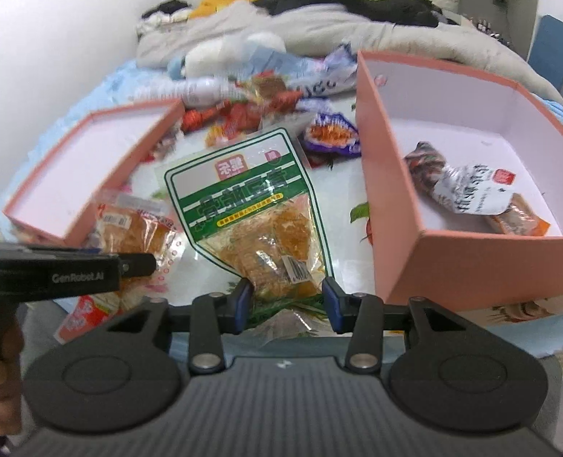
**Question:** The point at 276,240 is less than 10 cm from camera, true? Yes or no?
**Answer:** no

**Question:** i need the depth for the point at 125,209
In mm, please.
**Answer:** About 209 mm from the camera.

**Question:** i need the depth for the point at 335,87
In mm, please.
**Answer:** Maybe 426 mm.

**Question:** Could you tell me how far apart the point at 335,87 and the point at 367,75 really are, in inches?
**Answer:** About 7.3 in, straight-line.

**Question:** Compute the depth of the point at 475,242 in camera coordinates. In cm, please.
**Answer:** Depth: 11.8 cm.

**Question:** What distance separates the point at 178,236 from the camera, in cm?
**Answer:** It's 22.5 cm away.

